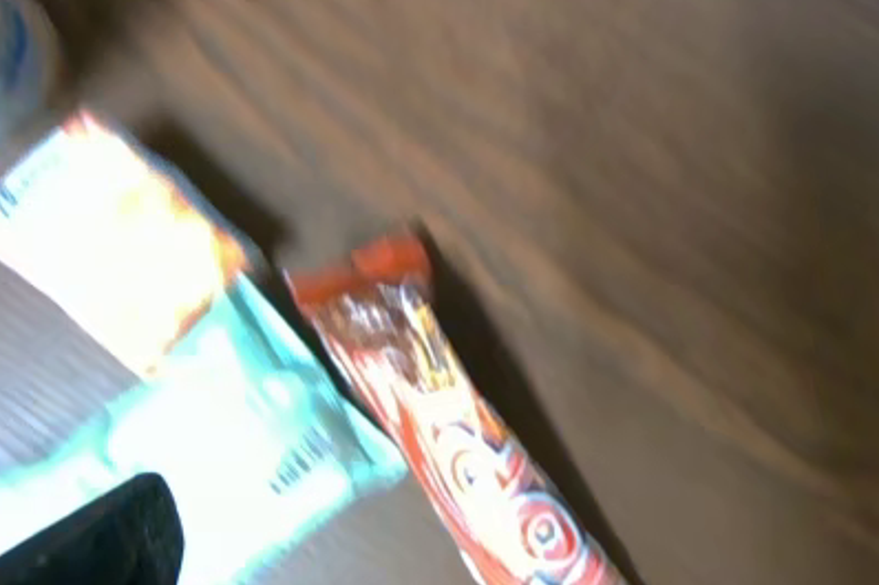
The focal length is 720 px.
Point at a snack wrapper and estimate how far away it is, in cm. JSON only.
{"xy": [93, 217], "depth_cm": 22.8}
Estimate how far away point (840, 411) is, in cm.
29.2
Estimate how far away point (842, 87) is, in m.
0.307
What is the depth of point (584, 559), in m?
0.251
